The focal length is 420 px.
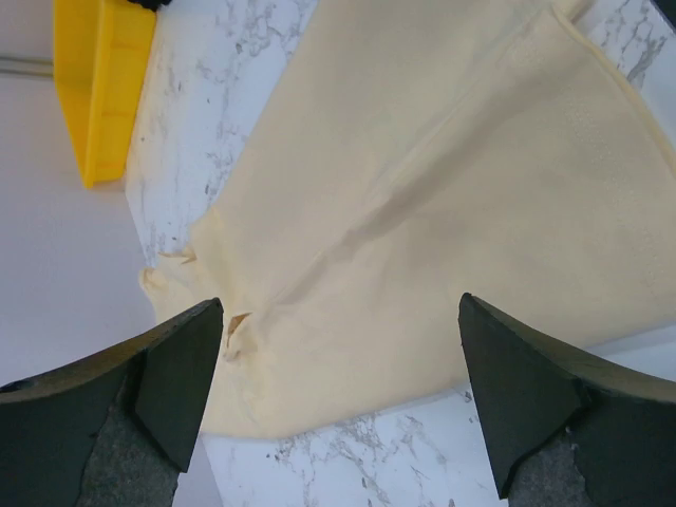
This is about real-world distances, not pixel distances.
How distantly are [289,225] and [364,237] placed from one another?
90 millimetres

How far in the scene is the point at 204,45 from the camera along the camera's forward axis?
1.367 feet

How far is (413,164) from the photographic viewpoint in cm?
22.3

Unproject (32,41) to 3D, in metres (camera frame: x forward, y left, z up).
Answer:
(0.710, 0.540, 0.370)

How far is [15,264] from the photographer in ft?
1.990

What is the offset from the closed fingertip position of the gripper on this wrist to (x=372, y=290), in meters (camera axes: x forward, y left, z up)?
(0.132, -0.021, -0.006)

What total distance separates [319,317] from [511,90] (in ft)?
0.724

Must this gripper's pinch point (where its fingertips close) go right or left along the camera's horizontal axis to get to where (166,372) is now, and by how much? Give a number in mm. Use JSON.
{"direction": "left", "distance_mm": 43}

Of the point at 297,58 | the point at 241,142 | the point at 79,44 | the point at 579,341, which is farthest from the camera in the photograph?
the point at 79,44

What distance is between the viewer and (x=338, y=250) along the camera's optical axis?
0.969 feet

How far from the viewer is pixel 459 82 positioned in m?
0.211

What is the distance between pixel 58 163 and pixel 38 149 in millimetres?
37

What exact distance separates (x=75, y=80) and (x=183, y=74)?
1.506 feet

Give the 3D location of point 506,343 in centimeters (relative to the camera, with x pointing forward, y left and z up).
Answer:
(10.6, -4.2, -2.3)

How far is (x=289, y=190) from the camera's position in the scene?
0.333 metres

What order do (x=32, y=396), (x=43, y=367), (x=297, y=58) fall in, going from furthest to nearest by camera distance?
(x=43, y=367) → (x=297, y=58) → (x=32, y=396)

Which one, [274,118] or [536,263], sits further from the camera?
[274,118]

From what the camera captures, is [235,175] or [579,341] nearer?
[579,341]

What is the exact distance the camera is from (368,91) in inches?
10.17

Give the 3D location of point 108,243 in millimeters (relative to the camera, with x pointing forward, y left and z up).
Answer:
(696, 400, 20)

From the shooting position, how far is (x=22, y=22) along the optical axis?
677 millimetres

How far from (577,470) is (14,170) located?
0.843 m

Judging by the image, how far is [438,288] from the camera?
0.242 meters

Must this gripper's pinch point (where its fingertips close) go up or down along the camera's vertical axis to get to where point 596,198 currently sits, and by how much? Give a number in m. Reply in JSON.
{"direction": "up", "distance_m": 0.043}

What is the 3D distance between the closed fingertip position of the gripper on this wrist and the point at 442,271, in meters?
0.107

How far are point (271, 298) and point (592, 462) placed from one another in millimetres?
330

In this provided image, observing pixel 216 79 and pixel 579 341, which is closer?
pixel 579 341
